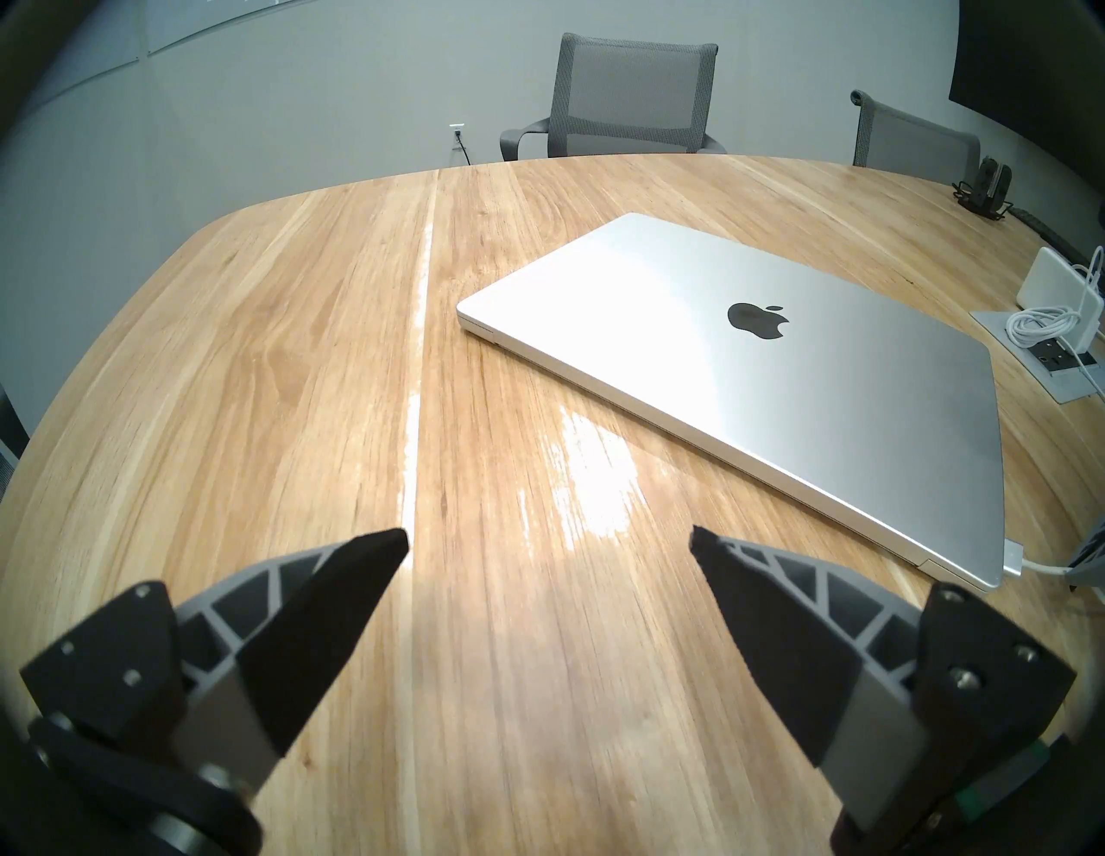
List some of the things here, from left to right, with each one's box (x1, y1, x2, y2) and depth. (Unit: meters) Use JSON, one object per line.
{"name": "silver laptop", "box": [457, 214, 1004, 592], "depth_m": 0.196}
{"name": "gray mesh office chair", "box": [500, 33, 725, 161], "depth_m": 1.105}

